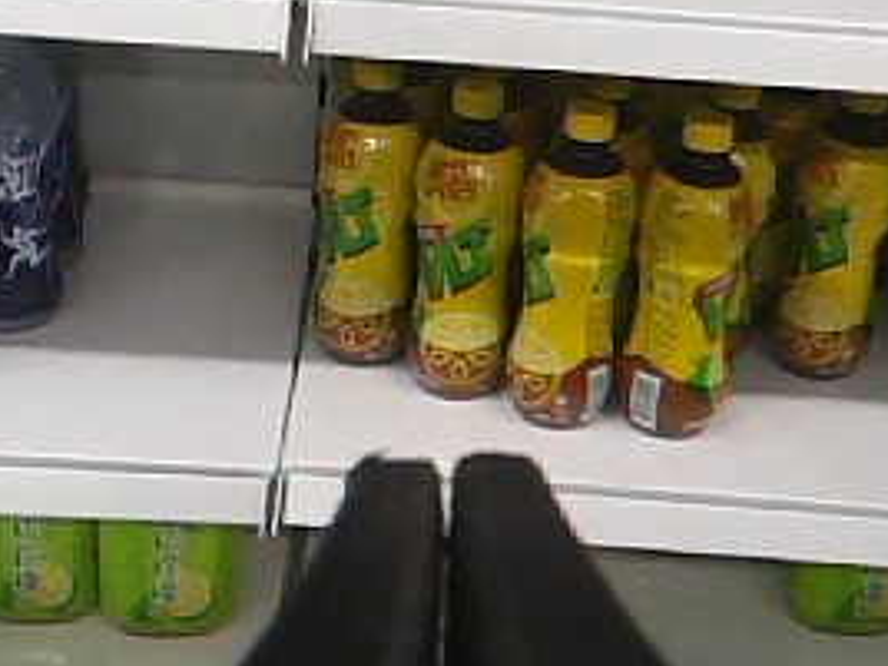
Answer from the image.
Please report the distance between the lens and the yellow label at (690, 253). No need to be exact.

Somewhere near 96cm.

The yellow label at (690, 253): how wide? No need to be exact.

Close to 6cm.

